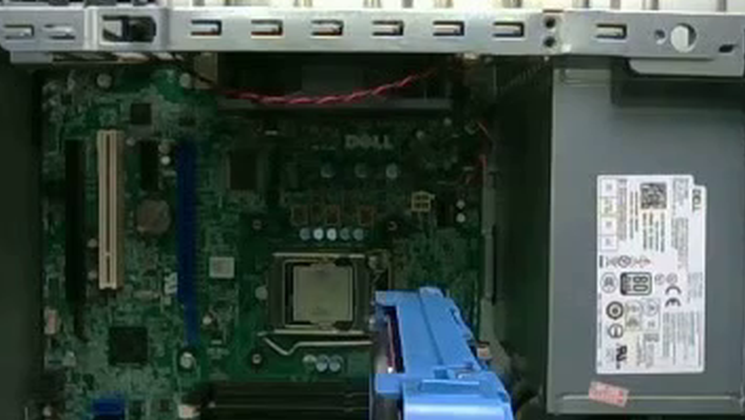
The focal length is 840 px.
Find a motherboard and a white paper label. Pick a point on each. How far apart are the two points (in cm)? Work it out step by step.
Motherboard: at (228, 228), depth ≈ 45.7 cm
White paper label: at (651, 214), depth ≈ 32.1 cm
Difference in the image plane ≈ 18.8 cm
Depth difference = 45.7 − 32.1 = 13.6 cm
Total distance = √(difference in the image plane² + depth difference²) = √(18.8² + 13.6²) = 23.2 cm
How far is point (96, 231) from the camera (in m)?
0.455
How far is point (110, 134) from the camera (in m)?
0.441
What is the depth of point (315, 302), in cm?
45.5
